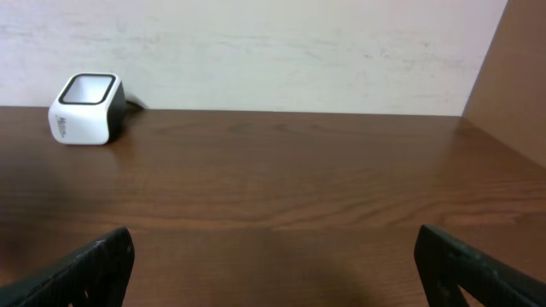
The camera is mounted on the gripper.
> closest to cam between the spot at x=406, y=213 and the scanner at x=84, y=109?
Of the spot at x=406, y=213 and the scanner at x=84, y=109, the lower depth value goes to the spot at x=406, y=213.
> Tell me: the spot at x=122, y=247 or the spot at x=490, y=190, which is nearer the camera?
Of the spot at x=122, y=247 and the spot at x=490, y=190, the shallower in depth is the spot at x=122, y=247.
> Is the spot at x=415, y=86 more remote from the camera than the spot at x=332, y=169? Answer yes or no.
yes
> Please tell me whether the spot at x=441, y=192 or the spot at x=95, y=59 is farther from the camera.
Between the spot at x=441, y=192 and the spot at x=95, y=59, the more distant from the lens is the spot at x=95, y=59.
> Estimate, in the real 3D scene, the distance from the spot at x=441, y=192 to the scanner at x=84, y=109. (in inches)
From the spot at x=441, y=192 to the scanner at x=84, y=109 it is 20.9 in.
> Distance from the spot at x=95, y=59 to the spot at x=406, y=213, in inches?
The direct distance between the spot at x=406, y=213 and the spot at x=95, y=59 works out to 22.8 in.
